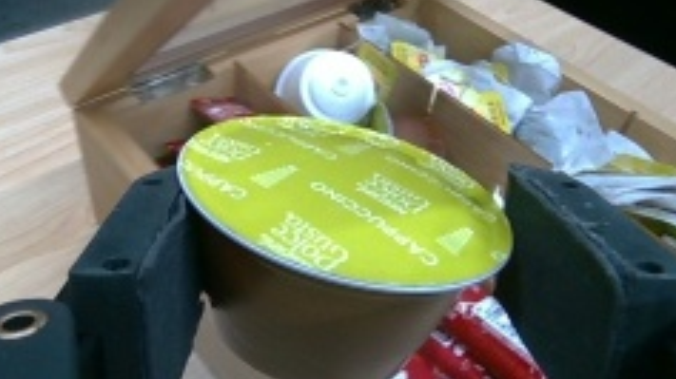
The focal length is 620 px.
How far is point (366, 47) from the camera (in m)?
0.325
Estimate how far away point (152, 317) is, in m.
0.070
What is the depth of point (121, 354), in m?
0.069
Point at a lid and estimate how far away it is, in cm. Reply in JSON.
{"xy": [326, 195], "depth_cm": 8.8}
